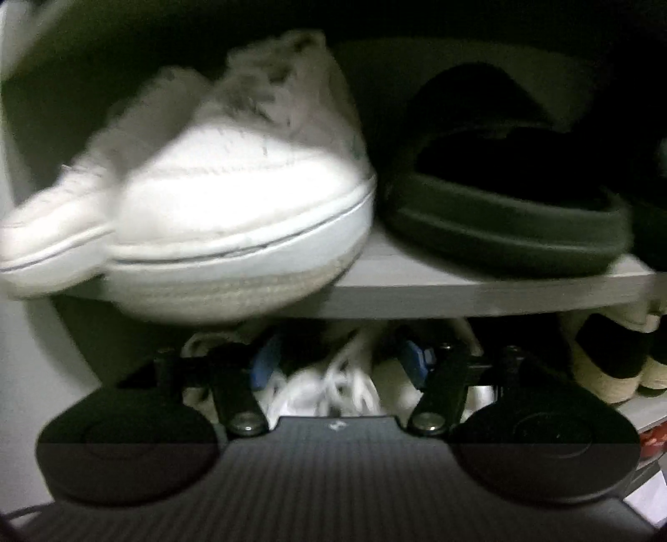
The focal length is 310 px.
Operator: Can you tell how far point x=141, y=464 is from the camera? Use millimeters. Tell me briefly.
Robot: Along the camera's viewing axis, point x=141, y=464 is 41 mm out.
Operator: How far from the camera would you say point x=240, y=510 is? Use millimeters. Use a full sentence.
Robot: In this image, the depth of point x=240, y=510 is roughly 37 mm.
Operator: From the camera's point of view, is point x=118, y=445 more than 26 mm away?
Robot: Yep
Operator: From the camera's point of view, is point x=535, y=492 more than 20 mm away?
Robot: Yep
Operator: If I'm looking through this camera, how far away is point x=496, y=451? Use millimeters. Tell me briefly.
Robot: Measured from the camera, point x=496, y=451 is 46 mm away.
Operator: I'd like the distance from the camera to point x=122, y=477. Use millimeters. Tell me briefly.
Robot: Measured from the camera, point x=122, y=477 is 37 mm away.
Operator: Work out how far point x=469, y=476 is from the camera's viewpoint. Use millimeters. Use a full sentence.
Robot: The distance from the camera to point x=469, y=476 comes out to 43 mm.
Operator: dist point x=496, y=451 to point x=141, y=464? Use millimeters. Tell me briefly.
Robot: Between point x=496, y=451 and point x=141, y=464, the distance is 67 mm.
